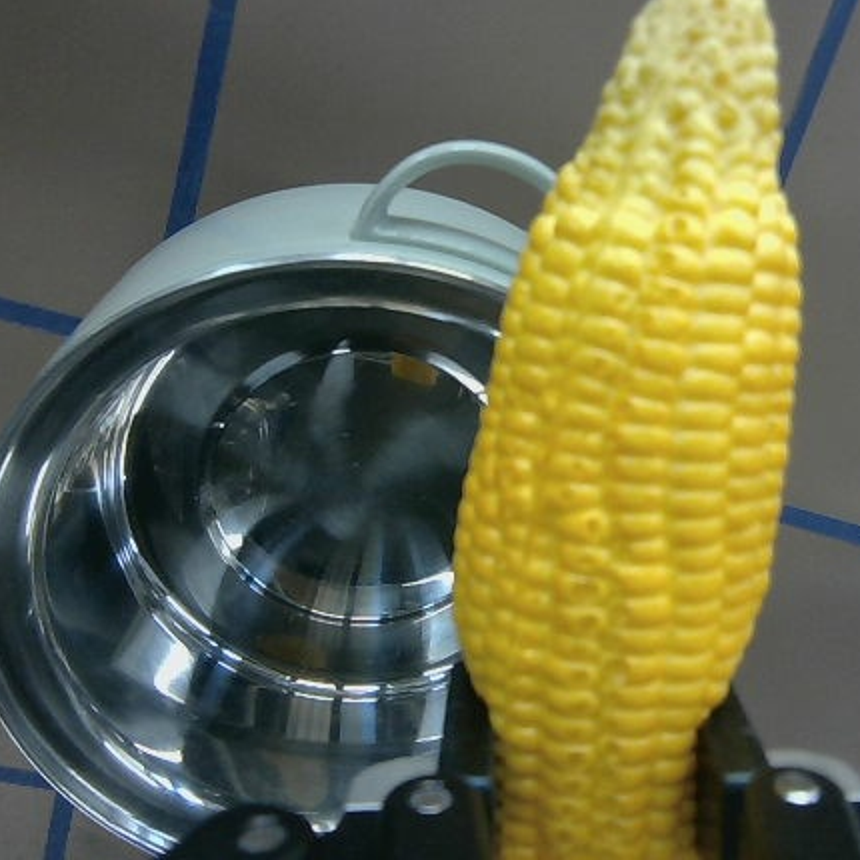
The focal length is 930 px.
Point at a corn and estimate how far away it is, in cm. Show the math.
Location: (623, 495)
Endpoints: (491, 387), (789, 434)
Size in pixels = sqrt((789 - 491)^2 + (434 - 387)^2) = 302 px
Actual size: about 4.0 cm
Distance from the camera = focal length * actual size / size in pixels = 930 * 4.0 / 302 = 12.3 cm
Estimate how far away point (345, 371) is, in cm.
36.7
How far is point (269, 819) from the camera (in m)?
0.107
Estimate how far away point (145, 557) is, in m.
0.361
